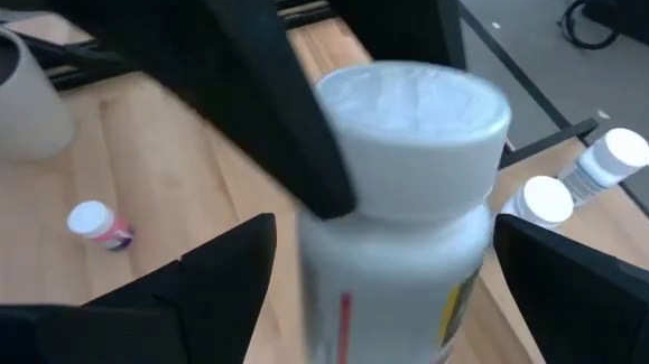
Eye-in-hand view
Prompt: Relative to the white bottle at 618,156, is steering to the left a move away from or toward it?
Response: Away from

Prompt: If the picture were rotated 270 degrees clockwise, would the white bottle at 618,156 appear above or below the cap at 90,220?
Response: Above

Prompt: Would the cap at 90,220 mostly fit inside a crop of the image's right half?
Response: No

